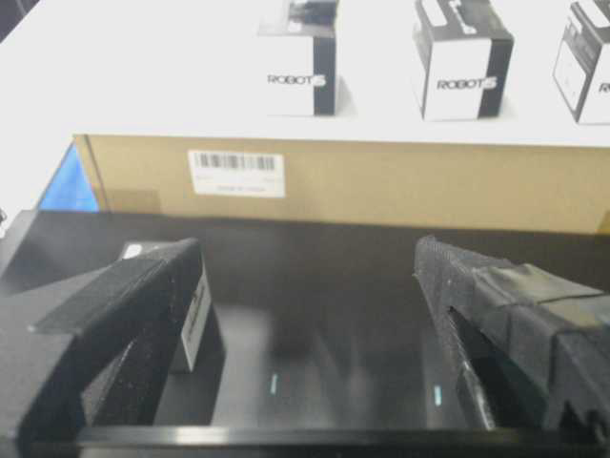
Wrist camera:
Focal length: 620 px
Query: What is the distance between the camera and the spot at (243, 141)? In metres, please.
Result: approximately 0.420 meters
Query: Depth of the spot at (52, 220) from the viewer? In metres, please.
Result: approximately 0.476 meters
Query: Can you measure the spot at (243, 141) to the spot at (581, 255)? In metres, please.
Result: approximately 0.251 meters
Query: Which is farther from the spot the photo was taken from, the spot at (398, 80) or the spot at (232, 416)?
Result: the spot at (398, 80)
Query: Estimate the camera's range to the spot at (571, 44). In metres, please.
Result: approximately 0.375 meters
